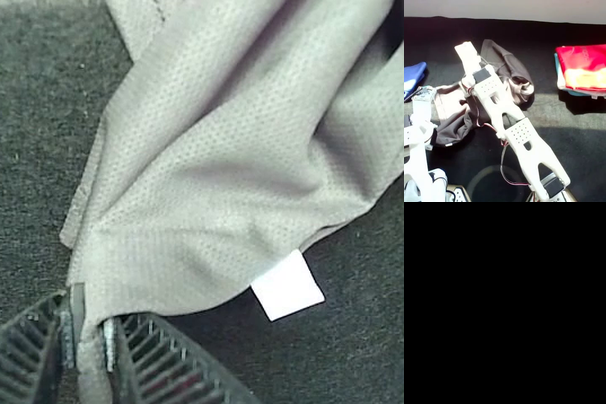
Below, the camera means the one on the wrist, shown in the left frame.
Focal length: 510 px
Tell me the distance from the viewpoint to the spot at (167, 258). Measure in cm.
The spot at (167, 258) appears at a camera distance of 12.3 centimeters.

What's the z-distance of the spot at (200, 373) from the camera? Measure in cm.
Along the camera's viewing axis, the spot at (200, 373) is 9.5 centimeters out.

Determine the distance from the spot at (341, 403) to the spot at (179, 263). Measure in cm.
The distance separating the spot at (341, 403) and the spot at (179, 263) is roughly 6.9 centimeters.

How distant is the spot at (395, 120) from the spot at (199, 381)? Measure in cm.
A straight line from the spot at (199, 381) to the spot at (395, 120) would be 7.6 centimeters long.

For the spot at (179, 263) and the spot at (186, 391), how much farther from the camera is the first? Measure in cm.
Along the optical axis, the spot at (179, 263) lies beyond the spot at (186, 391) by 3.2 centimeters.

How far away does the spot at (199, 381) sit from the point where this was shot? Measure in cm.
The camera is separated from the spot at (199, 381) by 9.4 centimeters.

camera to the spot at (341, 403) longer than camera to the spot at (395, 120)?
Yes.

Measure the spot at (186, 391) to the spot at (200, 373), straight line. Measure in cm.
As the crow flies, the spot at (186, 391) to the spot at (200, 373) is 0.5 centimeters.

